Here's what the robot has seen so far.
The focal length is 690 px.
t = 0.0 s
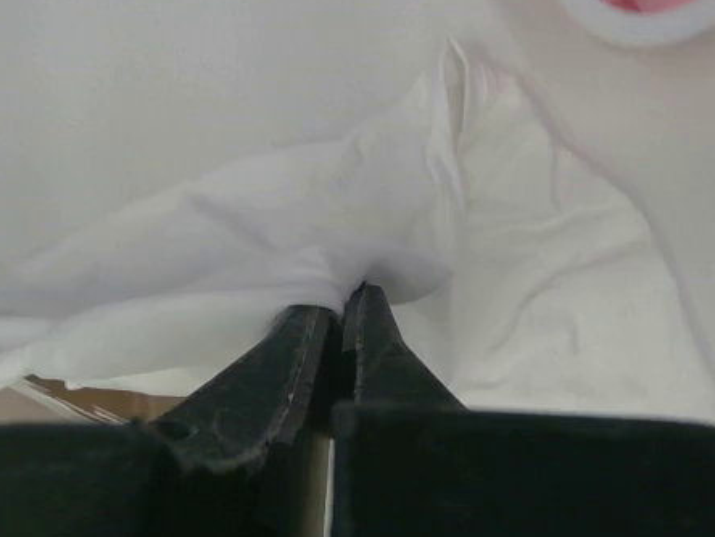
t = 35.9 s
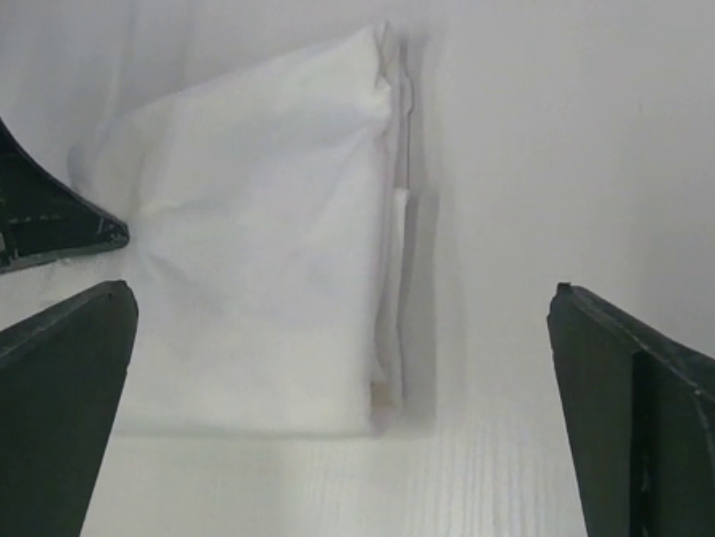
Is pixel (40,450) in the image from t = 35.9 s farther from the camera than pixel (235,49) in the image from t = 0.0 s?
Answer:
No.
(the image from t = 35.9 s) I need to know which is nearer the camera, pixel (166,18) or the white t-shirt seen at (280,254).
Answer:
The white t-shirt seen at (280,254).
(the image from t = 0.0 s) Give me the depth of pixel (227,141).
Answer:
42.1 centimetres.
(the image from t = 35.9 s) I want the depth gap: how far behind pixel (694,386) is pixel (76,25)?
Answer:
45.9 centimetres.
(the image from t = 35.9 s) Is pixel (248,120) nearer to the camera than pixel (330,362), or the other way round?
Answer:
Pixel (330,362).
